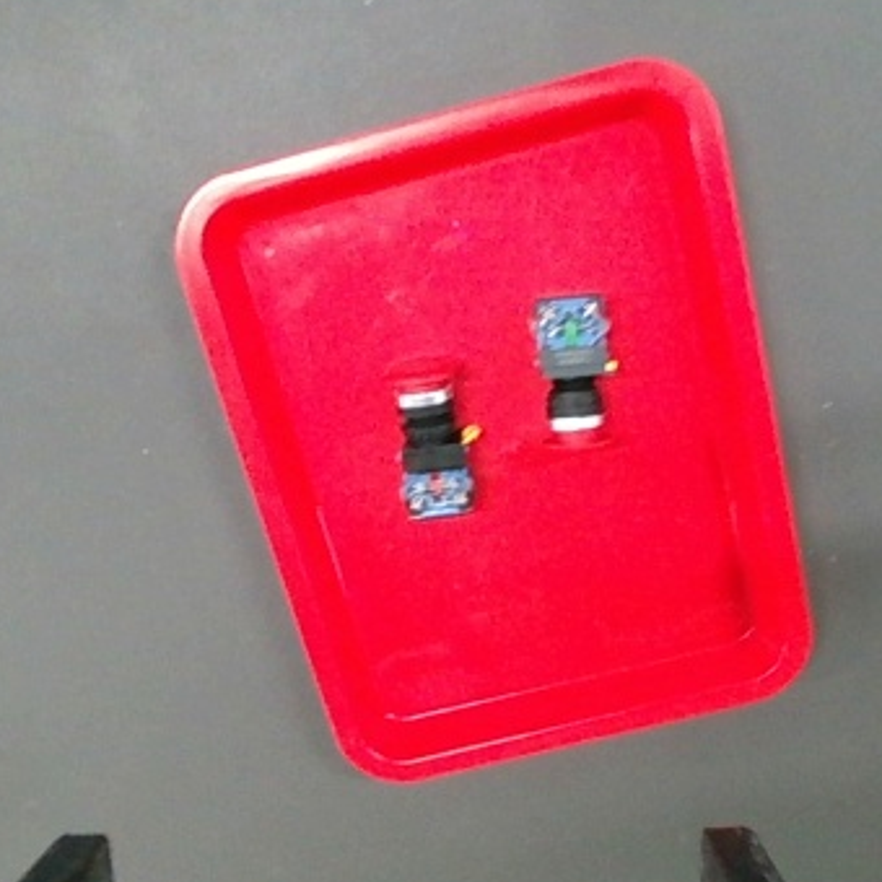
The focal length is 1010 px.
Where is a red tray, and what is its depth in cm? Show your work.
Position in the image: (618, 590)
Edges: (429, 117), (593, 734)
Apparent size = sqrt((593 - 429)^2 + (734 - 117)^2) = 638 px
Real size ≈ 33.5 cm
Depth = focal length * real size / apparent size = 1010 * 33.5 / 638 = 53.0 cm
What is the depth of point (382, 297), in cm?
51.7
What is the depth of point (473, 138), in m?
0.483
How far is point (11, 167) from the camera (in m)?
0.497
